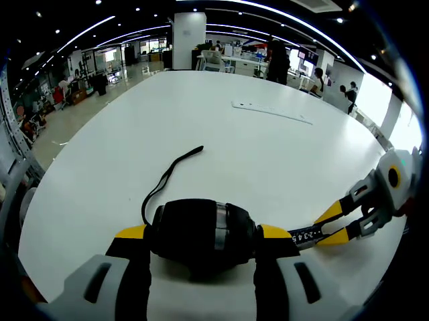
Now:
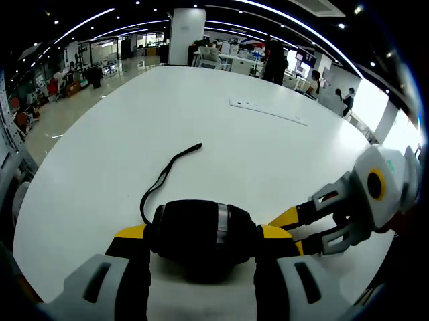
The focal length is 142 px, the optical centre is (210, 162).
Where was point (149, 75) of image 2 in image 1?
[153, 80]
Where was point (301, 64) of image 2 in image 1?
[304, 62]
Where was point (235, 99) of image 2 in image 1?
[238, 101]
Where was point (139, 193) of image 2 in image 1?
[141, 196]
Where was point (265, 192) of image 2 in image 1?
[269, 193]
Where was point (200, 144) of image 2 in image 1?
[201, 147]
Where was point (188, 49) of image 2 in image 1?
[191, 54]
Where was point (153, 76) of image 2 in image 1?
[157, 81]
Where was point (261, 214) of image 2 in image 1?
[265, 215]
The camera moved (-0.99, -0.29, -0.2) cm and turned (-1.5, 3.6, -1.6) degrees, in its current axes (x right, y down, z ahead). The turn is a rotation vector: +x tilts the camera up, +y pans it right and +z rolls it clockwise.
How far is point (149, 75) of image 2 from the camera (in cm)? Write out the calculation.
Match in image 1: (153, 80)
Lens distortion: too large to triangulate
Depth ≈ 55.8 cm
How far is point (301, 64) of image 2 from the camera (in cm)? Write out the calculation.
Match in image 1: (304, 62)
Lens distortion: too large to triangulate
Depth ≈ 224.3 cm
